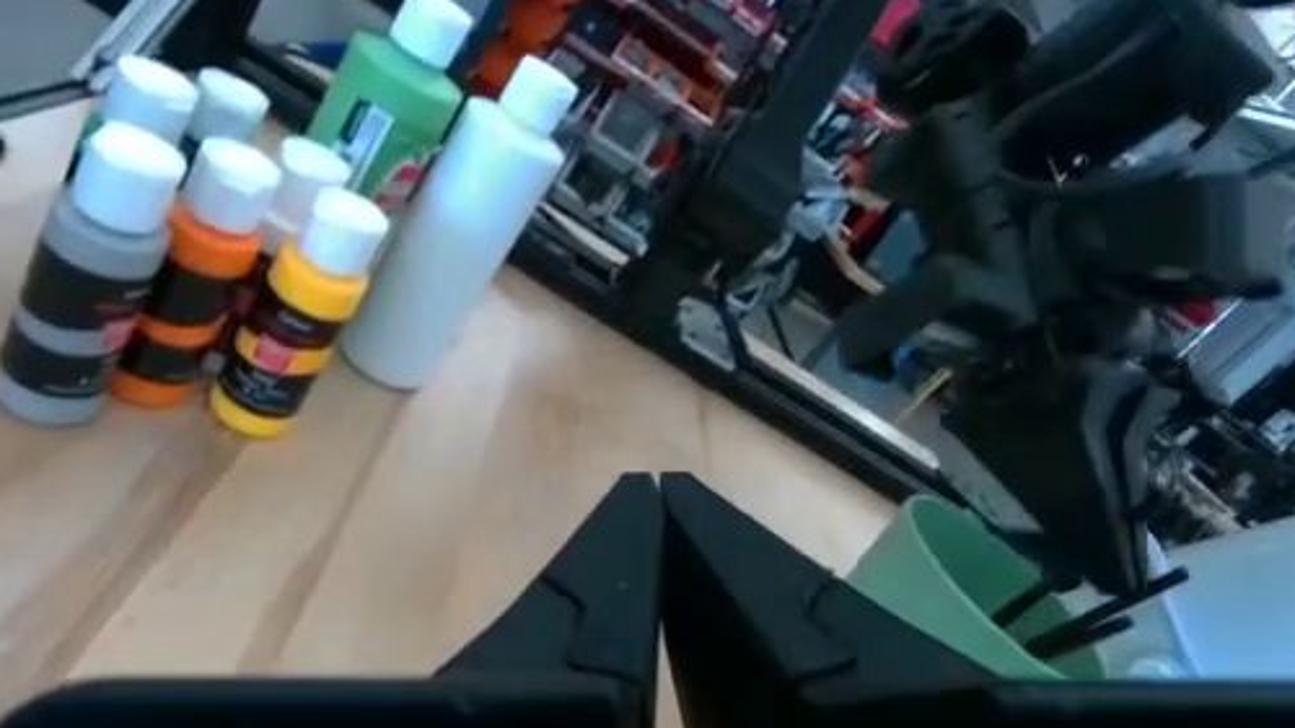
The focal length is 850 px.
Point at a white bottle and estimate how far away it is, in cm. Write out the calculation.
Location: (501, 161)
Opposite edges: (369, 377), (553, 70)
Apparent size = sqrt((553 - 369)^2 + (377 - 70)^2) = 358 px
Real size ≈ 16.3 cm
Depth = focal length * real size / apparent size = 850 * 16.3 / 358 = 38.7 cm
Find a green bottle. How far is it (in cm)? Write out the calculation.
Location: (392, 102)
Opposite edges: (339, 65), (450, 121)
Apparent size = sqrt((450 - 339)^2 + (121 - 65)^2) = 124 px
Real size ≈ 4.8 cm
Depth = focal length * real size / apparent size = 850 * 4.8 / 124 = 32.9 cm
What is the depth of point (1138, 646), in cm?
36.9
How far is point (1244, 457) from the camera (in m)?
2.85
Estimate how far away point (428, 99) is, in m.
0.34
